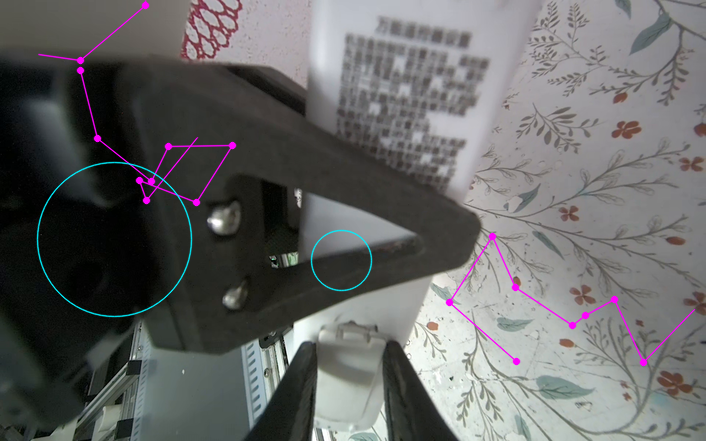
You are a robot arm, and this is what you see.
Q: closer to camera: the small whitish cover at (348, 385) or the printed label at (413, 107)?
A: printed label
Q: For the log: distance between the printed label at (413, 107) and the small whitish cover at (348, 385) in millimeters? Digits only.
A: 98
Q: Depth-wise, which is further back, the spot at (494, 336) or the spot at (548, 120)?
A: spot at (548, 120)
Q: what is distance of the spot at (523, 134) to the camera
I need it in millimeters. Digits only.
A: 252
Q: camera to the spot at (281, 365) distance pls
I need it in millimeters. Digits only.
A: 332
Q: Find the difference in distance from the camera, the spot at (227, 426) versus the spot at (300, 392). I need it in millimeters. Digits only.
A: 284
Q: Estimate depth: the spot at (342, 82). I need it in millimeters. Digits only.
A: 56
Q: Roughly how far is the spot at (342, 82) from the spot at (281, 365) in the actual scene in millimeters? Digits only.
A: 364
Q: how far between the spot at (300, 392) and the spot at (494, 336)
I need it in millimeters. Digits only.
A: 203
